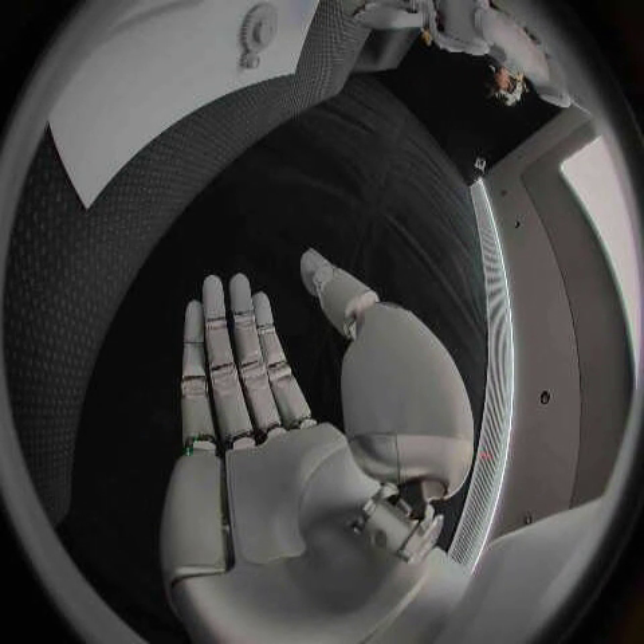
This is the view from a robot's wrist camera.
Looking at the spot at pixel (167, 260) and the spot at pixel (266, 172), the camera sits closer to the spot at pixel (167, 260).
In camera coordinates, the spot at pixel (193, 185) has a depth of 208 mm.
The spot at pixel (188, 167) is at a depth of 173 mm.
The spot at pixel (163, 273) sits 203 mm from the camera.
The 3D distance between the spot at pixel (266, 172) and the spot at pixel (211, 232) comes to 145 mm.
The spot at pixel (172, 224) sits 209 mm from the camera.
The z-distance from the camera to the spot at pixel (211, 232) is 240 mm.
